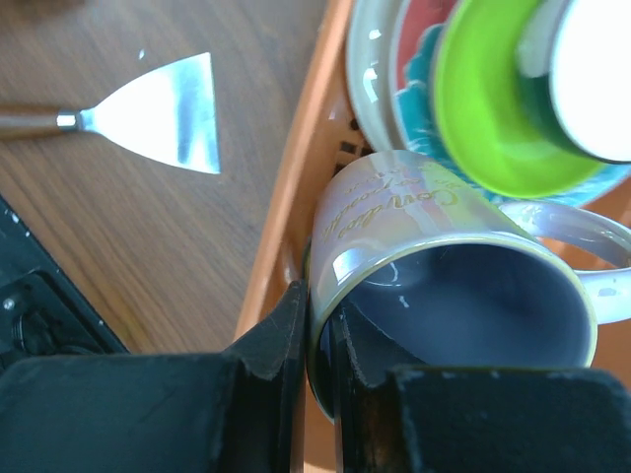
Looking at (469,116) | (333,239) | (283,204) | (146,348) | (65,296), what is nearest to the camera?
(333,239)

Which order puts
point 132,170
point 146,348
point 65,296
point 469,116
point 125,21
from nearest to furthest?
1. point 469,116
2. point 125,21
3. point 132,170
4. point 65,296
5. point 146,348

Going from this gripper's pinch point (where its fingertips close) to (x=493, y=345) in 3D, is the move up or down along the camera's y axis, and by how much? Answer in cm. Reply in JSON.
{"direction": "down", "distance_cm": 2.2}

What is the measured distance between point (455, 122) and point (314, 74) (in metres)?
0.134

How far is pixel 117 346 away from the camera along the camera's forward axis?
36.5 cm

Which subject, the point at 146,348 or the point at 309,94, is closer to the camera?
the point at 309,94

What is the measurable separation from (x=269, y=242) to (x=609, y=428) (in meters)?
0.143

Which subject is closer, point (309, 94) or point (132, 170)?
point (309, 94)

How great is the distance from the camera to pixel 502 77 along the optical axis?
0.240 meters

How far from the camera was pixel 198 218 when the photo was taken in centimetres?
33.0

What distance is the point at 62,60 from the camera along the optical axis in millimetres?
281

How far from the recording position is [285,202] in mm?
159

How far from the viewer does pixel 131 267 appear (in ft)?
1.120

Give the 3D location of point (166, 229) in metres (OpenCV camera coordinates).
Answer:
(-0.135, -0.012, 0.331)

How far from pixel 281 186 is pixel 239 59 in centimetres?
18.0

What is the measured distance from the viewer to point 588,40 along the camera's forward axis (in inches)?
7.38

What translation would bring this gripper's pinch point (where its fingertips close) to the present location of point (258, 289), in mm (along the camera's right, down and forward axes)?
(-27, 3, 22)

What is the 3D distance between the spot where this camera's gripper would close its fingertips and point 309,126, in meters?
0.063

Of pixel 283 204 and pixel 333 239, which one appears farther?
pixel 283 204

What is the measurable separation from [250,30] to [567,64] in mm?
209

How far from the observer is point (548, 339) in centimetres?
13.6

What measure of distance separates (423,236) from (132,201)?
287mm

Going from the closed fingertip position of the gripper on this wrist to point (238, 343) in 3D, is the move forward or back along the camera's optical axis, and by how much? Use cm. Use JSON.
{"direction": "back", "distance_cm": 6.3}

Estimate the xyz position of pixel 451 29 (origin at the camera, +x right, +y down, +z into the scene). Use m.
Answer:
(0.073, -0.122, 0.220)

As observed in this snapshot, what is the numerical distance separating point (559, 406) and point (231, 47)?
313 millimetres

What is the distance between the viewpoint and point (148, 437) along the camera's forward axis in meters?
0.030

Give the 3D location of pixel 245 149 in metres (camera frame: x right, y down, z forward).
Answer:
(-0.062, -0.075, 0.312)
